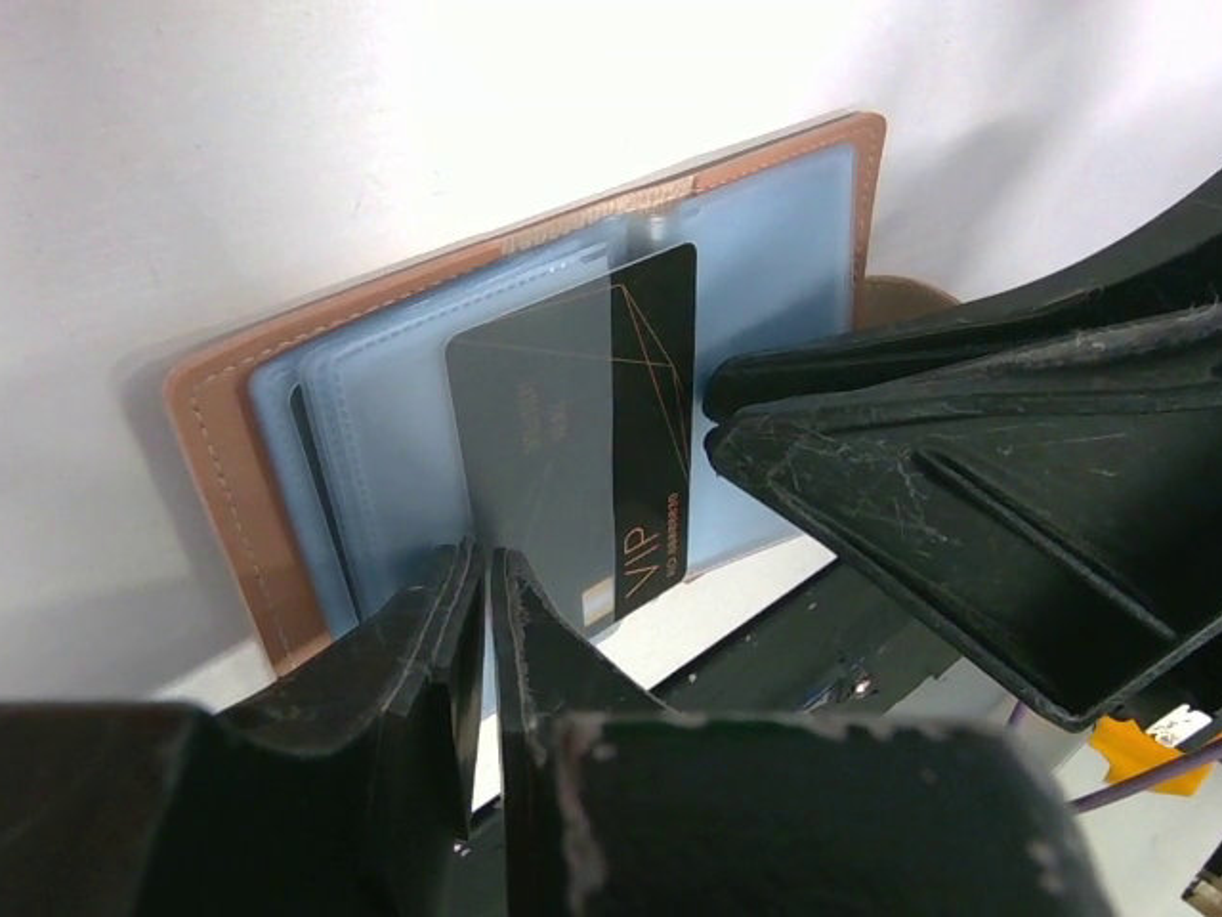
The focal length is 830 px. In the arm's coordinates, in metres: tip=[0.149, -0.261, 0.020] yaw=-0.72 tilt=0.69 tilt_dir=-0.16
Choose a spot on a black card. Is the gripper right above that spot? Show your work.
Black card: at (573, 371)
Where the gripper would land: (439, 518)
Gap right in the picture ≈ 0.024 m
Gap up in the picture ≈ 0.029 m
Picture right, in the arm's axes = (cos(yaw), sin(yaw)) = (cos(-0.72), sin(-0.72)) = (0.752, -0.659)
Picture up, in the arm's axes = (-sin(yaw), cos(yaw)) = (0.659, 0.752)
Move = gap right × picture right + gap up × picture up = 0.024 × (0.752, -0.659) + 0.029 × (0.659, 0.752) = (0.037, 0.006) m
Target = tip + move = (0.149, -0.261) + (0.037, 0.006) = (0.186, -0.255) m
Length of the move = √(0.037² + 0.006²) = 0.037 m
Lined up (within 0.02 m)? 0.037 ≥ 0.02, so no
